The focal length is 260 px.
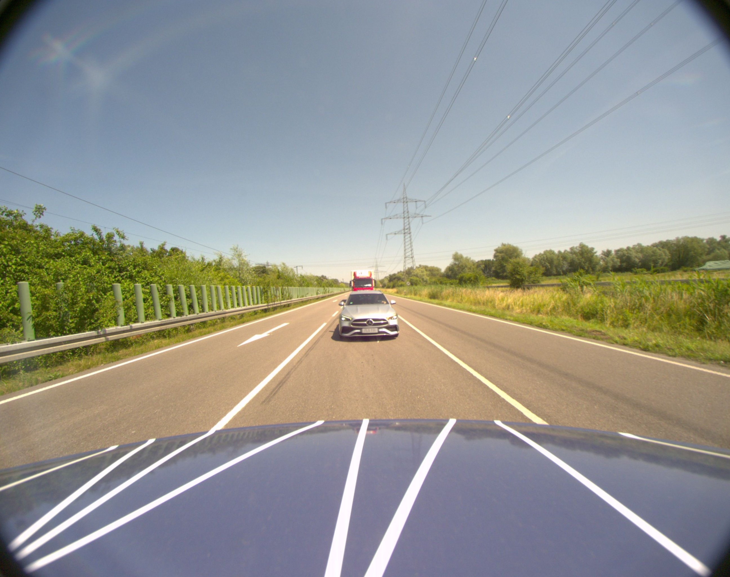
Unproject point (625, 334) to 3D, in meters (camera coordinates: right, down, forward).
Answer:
(7.71, 1.27, 7.63)

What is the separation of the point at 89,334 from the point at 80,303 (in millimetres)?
801

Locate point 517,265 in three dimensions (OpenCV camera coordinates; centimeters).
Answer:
(1599, -273, 2715)

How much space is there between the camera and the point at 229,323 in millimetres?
13371

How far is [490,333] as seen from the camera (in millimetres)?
8673

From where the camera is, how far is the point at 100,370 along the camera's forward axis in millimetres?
5996

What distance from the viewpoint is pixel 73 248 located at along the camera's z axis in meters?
9.35

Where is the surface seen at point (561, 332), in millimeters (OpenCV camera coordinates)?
(6139, 1271, 8055)

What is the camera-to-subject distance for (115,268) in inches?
412

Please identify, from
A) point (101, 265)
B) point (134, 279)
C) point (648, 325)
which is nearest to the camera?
point (648, 325)

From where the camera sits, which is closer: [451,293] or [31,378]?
[31,378]

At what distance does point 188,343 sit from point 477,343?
9.42 m

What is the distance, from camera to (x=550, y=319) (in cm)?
1119

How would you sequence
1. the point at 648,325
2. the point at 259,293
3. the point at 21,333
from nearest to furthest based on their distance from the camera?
the point at 21,333 < the point at 648,325 < the point at 259,293

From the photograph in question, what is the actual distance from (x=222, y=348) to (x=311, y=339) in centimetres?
268

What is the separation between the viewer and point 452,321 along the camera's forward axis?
11844 millimetres

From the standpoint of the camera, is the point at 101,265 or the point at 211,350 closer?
the point at 211,350

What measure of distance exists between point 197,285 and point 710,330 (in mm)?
17779

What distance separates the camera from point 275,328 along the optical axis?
37.3 feet

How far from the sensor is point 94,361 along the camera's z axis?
6.44m

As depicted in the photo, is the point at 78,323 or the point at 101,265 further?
the point at 101,265

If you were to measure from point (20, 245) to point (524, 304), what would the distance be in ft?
65.3

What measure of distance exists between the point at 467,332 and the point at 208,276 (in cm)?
1369
